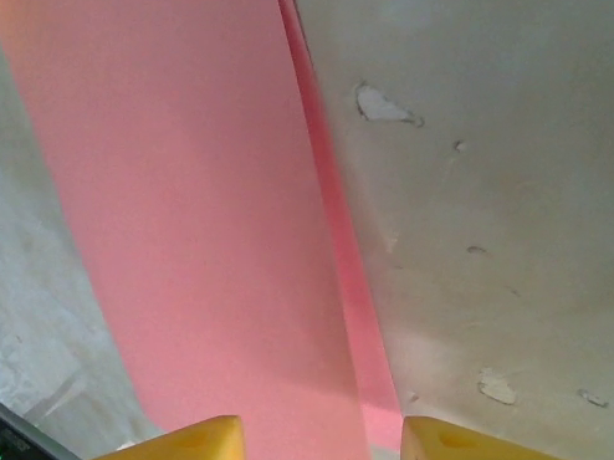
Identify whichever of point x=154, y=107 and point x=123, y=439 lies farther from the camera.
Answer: point x=123, y=439
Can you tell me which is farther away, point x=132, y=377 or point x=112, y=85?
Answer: point x=132, y=377
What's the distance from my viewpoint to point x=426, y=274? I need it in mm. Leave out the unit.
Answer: 87
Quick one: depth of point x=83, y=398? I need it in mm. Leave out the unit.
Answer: 243
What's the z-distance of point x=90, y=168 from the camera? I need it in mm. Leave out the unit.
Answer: 143
